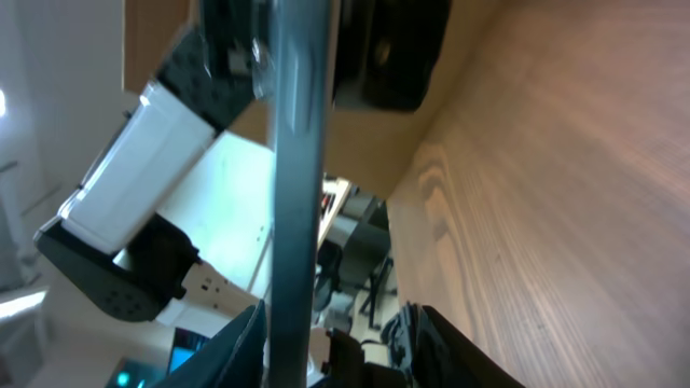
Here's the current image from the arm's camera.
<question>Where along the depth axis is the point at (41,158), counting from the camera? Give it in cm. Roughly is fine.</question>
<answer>Depth: 273 cm.</answer>
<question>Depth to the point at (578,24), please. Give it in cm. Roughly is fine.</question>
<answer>Approximately 43 cm.</answer>
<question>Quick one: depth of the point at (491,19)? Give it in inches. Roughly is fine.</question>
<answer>I'd say 27 in.</answer>
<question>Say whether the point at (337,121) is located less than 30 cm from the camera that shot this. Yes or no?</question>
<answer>no</answer>
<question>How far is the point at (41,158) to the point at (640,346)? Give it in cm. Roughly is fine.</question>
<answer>360 cm</answer>
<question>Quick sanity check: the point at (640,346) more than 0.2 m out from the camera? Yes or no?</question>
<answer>yes</answer>
